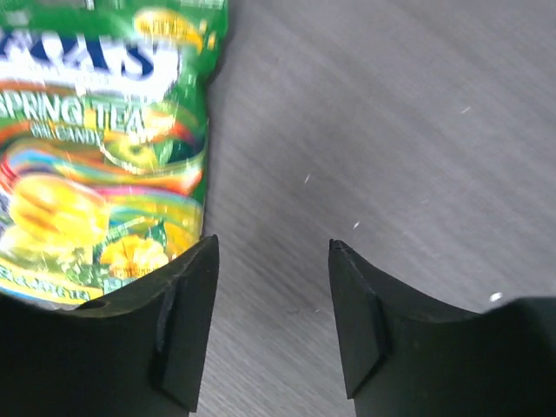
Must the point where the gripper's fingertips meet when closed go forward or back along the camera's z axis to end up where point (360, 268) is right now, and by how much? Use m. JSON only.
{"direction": "back", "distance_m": 0.043}

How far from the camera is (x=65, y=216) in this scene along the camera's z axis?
15.8cm

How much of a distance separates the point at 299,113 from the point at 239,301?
0.103 metres

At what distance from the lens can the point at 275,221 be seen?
0.176 meters

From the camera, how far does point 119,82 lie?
150 mm

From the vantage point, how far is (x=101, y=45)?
15.1 centimetres

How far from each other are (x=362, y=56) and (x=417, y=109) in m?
0.038

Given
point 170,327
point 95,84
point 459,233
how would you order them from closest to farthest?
point 170,327, point 95,84, point 459,233

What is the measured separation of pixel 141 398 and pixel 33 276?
0.127 meters

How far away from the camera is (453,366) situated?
0.168 feet

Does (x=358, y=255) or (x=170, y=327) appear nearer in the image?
(x=170, y=327)

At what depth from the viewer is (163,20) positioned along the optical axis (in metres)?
0.153

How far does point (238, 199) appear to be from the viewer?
0.176m

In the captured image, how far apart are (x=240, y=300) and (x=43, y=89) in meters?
0.135

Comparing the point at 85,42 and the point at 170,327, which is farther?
the point at 85,42

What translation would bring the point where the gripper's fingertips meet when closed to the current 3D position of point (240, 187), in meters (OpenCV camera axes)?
(-0.017, -0.029, 0.026)

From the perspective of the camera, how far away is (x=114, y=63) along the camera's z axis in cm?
15.0

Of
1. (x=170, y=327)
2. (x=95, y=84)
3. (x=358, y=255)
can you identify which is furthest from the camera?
(x=95, y=84)

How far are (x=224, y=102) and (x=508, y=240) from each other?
0.522 feet

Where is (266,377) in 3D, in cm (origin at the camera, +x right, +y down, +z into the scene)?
(-0.7, 9.1, 18.2)

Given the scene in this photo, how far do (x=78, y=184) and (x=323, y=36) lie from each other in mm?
137

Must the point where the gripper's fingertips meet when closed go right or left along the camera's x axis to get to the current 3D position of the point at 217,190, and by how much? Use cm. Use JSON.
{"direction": "left", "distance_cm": 2.9}

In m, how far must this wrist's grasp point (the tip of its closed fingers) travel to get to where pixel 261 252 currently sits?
0.029

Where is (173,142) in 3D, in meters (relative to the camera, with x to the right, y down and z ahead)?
(-0.049, -0.030, 0.157)

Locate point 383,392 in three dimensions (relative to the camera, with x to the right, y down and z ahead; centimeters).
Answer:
(2.3, 4.1, 7.6)

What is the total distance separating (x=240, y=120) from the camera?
173 mm
